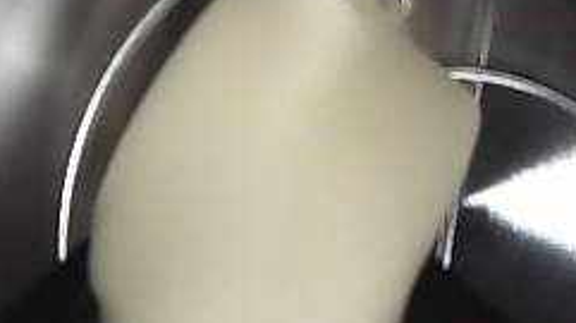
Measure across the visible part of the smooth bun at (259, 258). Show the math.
True size ≈ 3.2 cm
Edge pixels: (96, 197), (402, 312)
Size in the image = √((402 - 96)² + (312 - 197)²) = 327 px
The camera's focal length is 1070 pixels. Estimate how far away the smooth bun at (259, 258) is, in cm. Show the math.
Depth = focal length · true size / size in the image = 1070 · 3.2 / 327 = 10.5 cm
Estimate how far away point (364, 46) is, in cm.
11.0
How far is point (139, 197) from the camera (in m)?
0.106
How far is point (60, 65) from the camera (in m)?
0.145
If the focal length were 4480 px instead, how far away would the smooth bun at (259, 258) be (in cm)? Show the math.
Depth = focal length · true size / size in the image = 4480 · 3.2 / 327 = 43.8 cm
